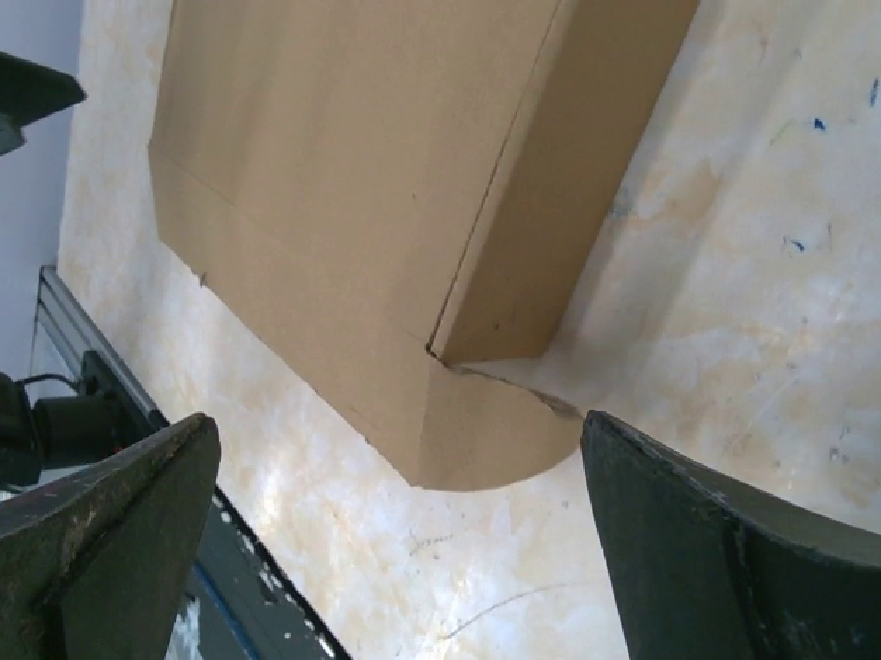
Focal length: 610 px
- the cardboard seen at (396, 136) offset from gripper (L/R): left: 2 mm
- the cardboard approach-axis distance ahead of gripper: 102 mm
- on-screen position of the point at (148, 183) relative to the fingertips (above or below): above
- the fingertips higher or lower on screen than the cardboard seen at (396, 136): lower
